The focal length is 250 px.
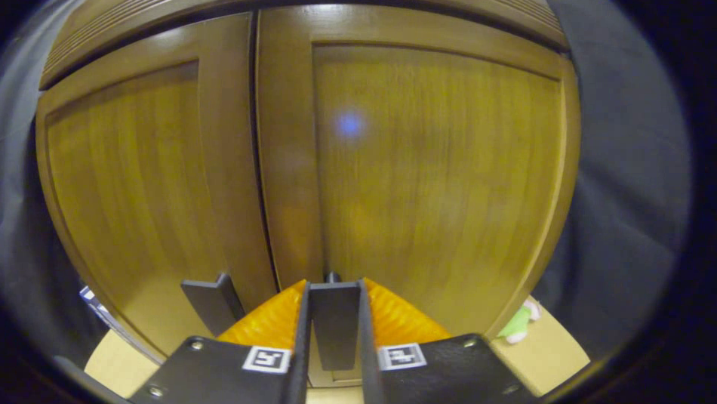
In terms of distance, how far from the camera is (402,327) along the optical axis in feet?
0.336

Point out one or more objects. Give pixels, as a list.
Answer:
- dark flat handle (333, 322)

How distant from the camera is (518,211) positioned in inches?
7.76

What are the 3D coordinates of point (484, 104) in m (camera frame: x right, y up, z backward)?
(0.098, 0.080, -0.151)

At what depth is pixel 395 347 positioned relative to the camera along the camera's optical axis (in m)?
0.077

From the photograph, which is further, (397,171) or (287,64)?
(397,171)

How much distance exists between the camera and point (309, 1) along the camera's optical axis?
10.0cm

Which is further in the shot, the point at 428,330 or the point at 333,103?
the point at 333,103

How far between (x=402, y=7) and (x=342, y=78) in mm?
77

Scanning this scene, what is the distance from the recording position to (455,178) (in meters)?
0.171

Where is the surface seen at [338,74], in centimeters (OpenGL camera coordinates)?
(-1.0, 8.8, -12.8)

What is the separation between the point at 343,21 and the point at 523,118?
0.540 ft

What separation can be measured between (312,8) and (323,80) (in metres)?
0.059

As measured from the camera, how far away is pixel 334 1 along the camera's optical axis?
0.102 metres

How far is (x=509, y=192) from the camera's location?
187 mm

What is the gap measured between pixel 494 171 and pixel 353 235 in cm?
12.8

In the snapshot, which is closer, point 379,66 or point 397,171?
point 379,66

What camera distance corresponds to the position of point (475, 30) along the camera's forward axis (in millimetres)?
121
